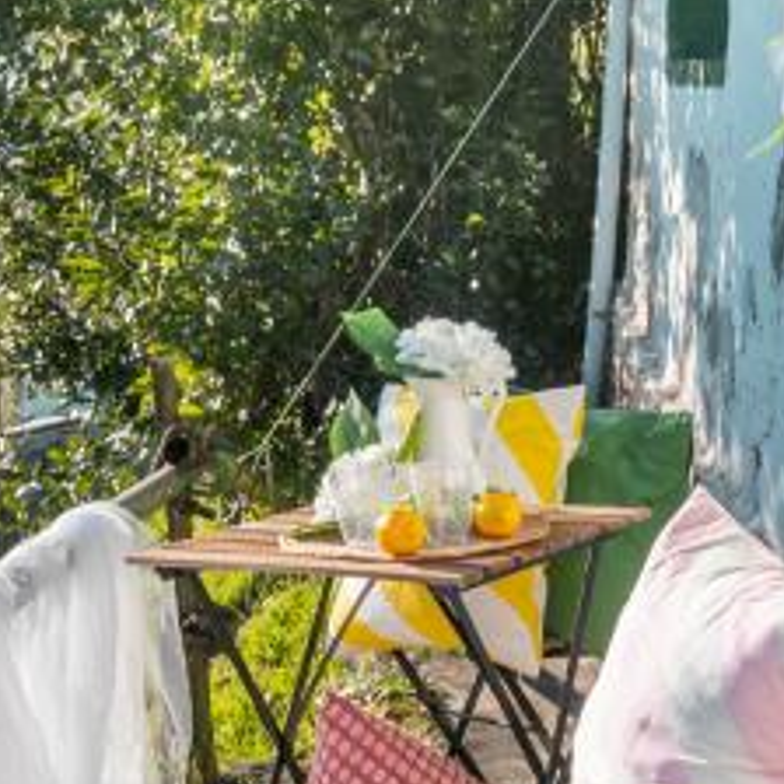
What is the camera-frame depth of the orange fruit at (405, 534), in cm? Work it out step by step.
Edges: (401, 502), (401, 560)
Real size parallel to the image plane ≈ 9.8 cm
Size in the image = 560 - 502 = 58 px
Focal length ≈ 2170 px
Distance = focal length · real size / size in the image = 2170 · 9.8 / 58 = 366.7 cm
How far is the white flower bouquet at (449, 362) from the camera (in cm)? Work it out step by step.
Edges: (397, 339), (515, 373)
Real size parallel to the image plane ≈ 22.1 cm
Size in the image = √((515 - 397)² + (373 - 339)²) = 123 px
Distance = focal length · real size / size in the image = 2170 · 22.1 / 123 = 389.9 cm
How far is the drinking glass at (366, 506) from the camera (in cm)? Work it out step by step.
Edges: (360, 459), (360, 545)
Real size parallel to the image plane ≈ 15.2 cm
Size in the image = 545 - 459 = 86 px
Distance = focal length · real size / size in the image = 2170 · 15.2 / 86 = 383.5 cm
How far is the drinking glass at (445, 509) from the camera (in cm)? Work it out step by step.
Edges: (438, 464), (438, 547)
Real size parallel to the image plane ≈ 14.6 cm
Size in the image = 547 - 464 = 83 px
Distance = focal length · real size / size in the image = 2170 · 14.6 / 83 = 381.7 cm
